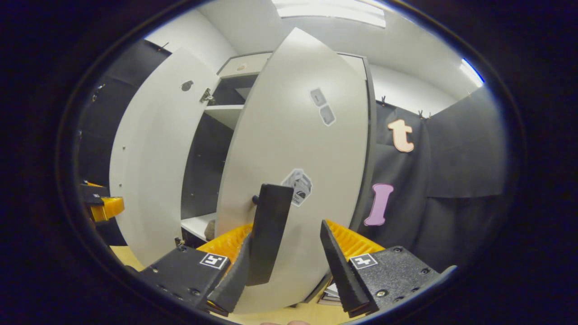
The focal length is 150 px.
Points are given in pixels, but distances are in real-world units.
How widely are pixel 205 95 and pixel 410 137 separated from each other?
41.46 inches

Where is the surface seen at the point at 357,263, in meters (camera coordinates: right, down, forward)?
(0.040, 0.066, 0.060)

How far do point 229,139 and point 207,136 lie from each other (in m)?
0.15

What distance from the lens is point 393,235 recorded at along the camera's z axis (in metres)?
0.60

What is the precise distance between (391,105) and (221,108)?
967 mm

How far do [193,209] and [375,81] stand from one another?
1.38 meters

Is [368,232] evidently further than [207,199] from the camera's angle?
Yes

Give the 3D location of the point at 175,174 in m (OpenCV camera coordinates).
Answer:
(-0.350, 0.028, 0.336)

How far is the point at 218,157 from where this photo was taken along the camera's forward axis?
1.822 feet

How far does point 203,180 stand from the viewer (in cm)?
48.3

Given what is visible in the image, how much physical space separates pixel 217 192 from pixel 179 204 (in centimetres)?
23.7

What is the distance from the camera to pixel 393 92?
2.295ft

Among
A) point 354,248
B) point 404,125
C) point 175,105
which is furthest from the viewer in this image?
point 404,125

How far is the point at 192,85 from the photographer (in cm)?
29.5

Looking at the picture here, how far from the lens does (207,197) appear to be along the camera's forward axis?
516mm

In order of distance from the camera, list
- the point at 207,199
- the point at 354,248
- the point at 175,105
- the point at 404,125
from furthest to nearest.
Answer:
1. the point at 404,125
2. the point at 207,199
3. the point at 175,105
4. the point at 354,248

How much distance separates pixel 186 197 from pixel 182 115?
30.4 cm

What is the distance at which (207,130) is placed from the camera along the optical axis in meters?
0.45

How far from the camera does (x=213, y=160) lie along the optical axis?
528 mm

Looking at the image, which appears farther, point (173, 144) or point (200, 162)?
point (200, 162)

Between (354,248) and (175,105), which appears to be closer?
(354,248)

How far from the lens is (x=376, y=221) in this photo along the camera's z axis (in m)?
0.66

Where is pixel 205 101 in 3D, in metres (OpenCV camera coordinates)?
(-0.288, -0.246, 0.380)
